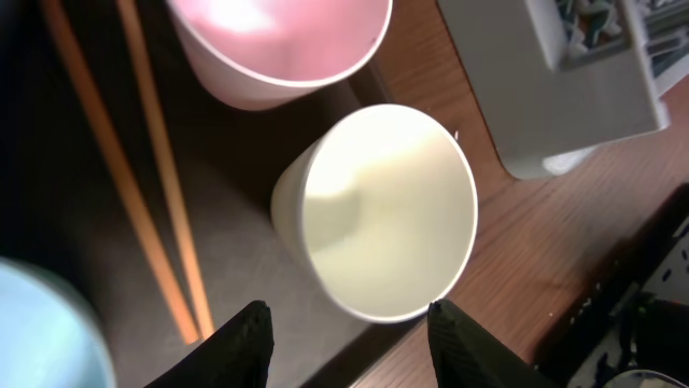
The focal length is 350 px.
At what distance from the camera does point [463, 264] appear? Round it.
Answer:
0.14 meters from the camera.
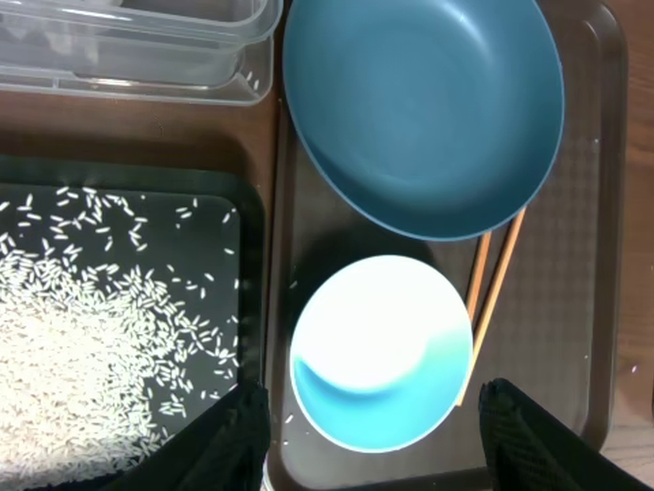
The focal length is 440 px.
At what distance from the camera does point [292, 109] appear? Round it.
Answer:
0.25 meters from the camera.
